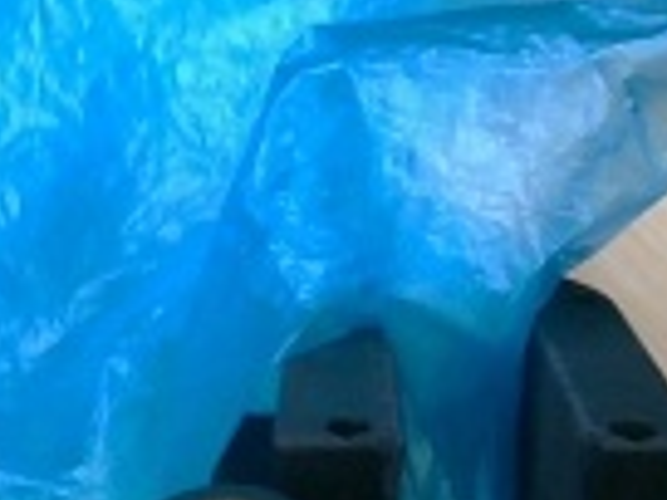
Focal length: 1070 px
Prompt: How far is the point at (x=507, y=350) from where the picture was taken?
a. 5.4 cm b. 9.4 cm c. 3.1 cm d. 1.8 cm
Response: b

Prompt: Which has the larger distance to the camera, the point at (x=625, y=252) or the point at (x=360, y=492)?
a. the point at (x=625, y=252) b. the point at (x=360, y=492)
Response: a

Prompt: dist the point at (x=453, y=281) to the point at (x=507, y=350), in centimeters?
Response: 0.8 cm

